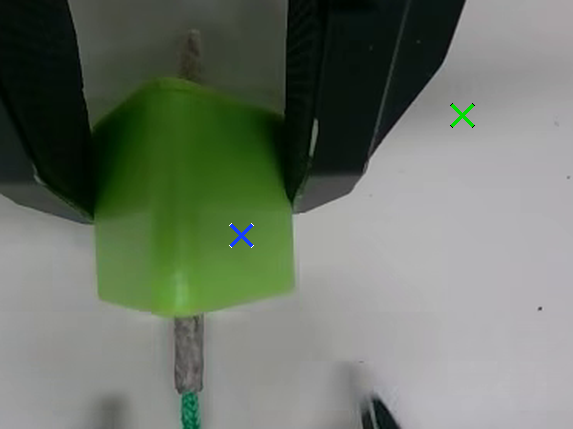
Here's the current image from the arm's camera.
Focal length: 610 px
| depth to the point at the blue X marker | 8.6 cm. |
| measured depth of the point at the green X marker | 10.4 cm. |
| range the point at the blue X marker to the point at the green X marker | 4.5 cm. |
